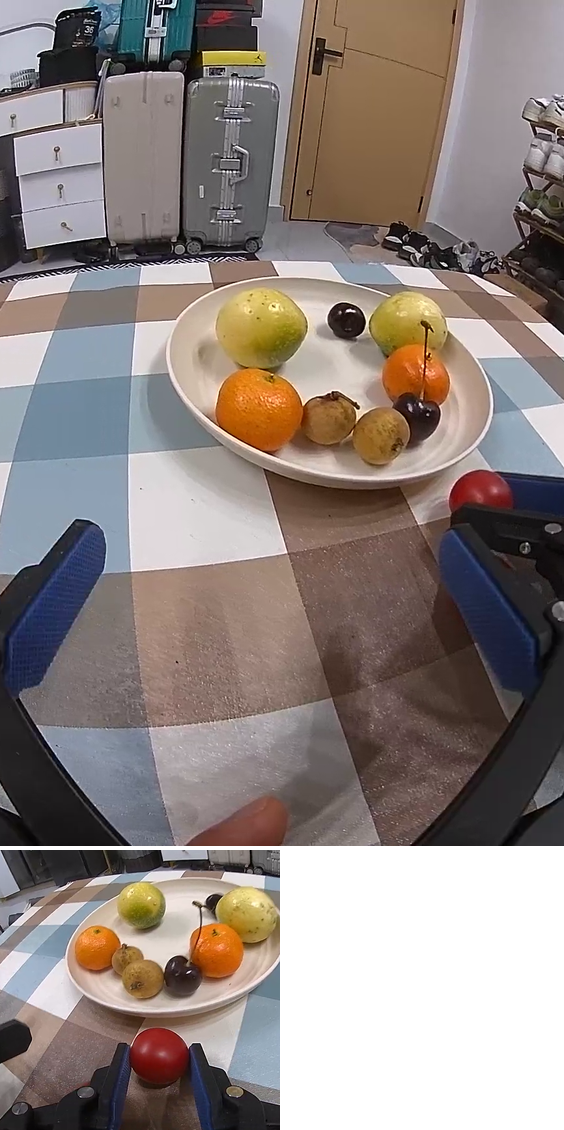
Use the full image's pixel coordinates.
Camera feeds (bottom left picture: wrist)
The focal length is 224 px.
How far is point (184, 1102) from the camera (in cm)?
11.6
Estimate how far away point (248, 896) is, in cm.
15.0
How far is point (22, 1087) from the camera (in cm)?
13.8
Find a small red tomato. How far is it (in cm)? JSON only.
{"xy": [159, 1055], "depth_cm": 10.9}
